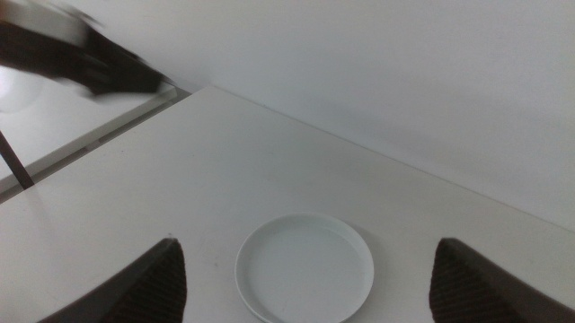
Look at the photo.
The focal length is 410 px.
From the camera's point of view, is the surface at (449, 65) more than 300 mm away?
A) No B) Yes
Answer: B
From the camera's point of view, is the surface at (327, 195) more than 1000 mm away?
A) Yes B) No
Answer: B
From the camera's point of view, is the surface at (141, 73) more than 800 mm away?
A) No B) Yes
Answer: A
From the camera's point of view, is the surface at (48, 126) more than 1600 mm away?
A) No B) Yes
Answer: A
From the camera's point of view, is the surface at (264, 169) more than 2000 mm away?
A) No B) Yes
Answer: A
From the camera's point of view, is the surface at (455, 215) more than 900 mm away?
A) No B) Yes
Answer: A
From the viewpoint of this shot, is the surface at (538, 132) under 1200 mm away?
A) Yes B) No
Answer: A
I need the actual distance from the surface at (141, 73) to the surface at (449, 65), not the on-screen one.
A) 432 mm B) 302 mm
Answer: A
